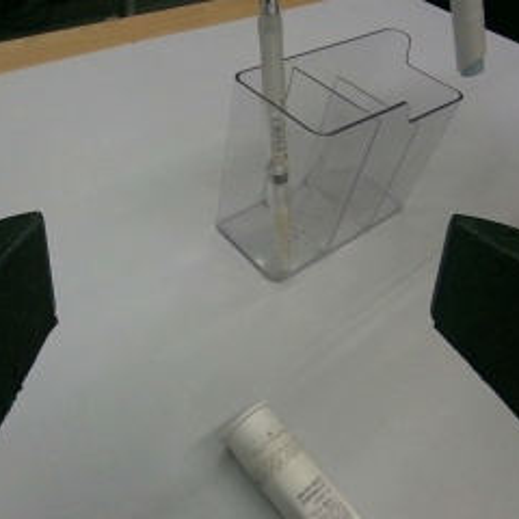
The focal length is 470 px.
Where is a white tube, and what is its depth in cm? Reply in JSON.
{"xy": [269, 453], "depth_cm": 18.9}
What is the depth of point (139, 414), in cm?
21.7
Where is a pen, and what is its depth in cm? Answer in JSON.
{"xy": [271, 27], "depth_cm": 22.0}
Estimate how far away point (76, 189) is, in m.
0.316
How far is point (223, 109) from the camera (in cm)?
39.6
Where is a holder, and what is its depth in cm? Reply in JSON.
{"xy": [373, 150], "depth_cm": 23.5}
